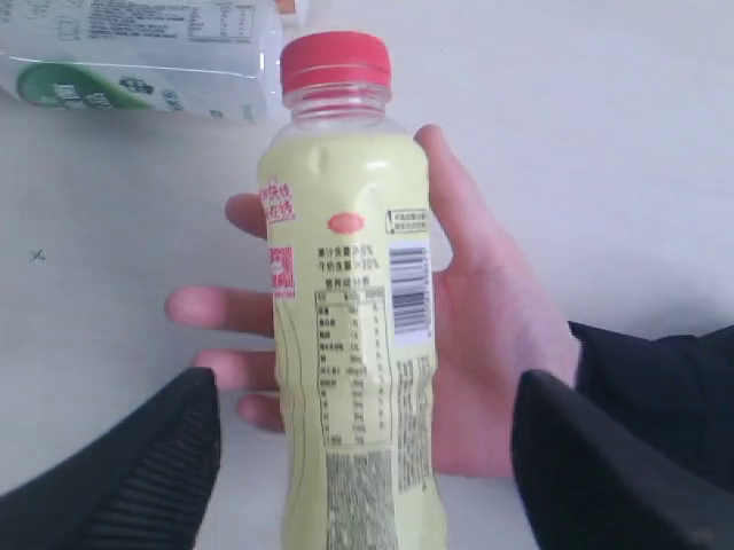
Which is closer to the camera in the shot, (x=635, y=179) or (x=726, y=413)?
(x=726, y=413)

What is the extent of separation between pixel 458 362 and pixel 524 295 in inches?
1.48

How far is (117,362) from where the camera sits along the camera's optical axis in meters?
0.311

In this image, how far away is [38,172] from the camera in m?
0.327

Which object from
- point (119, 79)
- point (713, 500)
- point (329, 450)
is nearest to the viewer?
point (713, 500)

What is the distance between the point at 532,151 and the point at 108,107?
23.9cm

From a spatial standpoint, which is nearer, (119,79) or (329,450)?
(329,450)

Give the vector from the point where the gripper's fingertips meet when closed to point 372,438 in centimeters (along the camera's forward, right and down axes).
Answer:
(2.5, 0.2, 1.5)

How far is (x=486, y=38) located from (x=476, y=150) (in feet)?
0.235

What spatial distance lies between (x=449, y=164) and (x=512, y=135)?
0.438ft

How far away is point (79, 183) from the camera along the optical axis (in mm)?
326

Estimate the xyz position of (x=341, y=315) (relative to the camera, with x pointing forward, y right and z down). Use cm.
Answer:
(14.5, -0.6, 1.6)

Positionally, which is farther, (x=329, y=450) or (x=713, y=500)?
(x=329, y=450)

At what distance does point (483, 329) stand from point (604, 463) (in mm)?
136

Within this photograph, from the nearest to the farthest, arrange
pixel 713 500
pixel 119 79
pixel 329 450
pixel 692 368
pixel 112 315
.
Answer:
pixel 713 500, pixel 329 450, pixel 692 368, pixel 119 79, pixel 112 315

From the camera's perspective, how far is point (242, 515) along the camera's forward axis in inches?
11.83

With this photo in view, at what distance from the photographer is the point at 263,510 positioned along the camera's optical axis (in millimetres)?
301

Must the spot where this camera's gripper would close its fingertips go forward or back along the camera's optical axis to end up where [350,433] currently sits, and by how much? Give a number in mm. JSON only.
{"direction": "forward", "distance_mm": 24}

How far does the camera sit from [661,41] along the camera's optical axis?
13.77 inches

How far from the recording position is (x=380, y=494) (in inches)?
5.70

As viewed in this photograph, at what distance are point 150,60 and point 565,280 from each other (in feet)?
0.822

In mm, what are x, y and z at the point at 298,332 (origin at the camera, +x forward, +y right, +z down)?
(150, -18, 21)

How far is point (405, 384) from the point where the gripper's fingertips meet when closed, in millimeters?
32

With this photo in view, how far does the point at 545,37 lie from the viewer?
348mm

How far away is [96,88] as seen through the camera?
0.289m

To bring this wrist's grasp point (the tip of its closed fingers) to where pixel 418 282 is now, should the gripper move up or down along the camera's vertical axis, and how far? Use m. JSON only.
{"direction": "up", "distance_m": 0.024}

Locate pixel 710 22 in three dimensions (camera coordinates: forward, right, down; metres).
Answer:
(0.353, 0.214, -0.143)
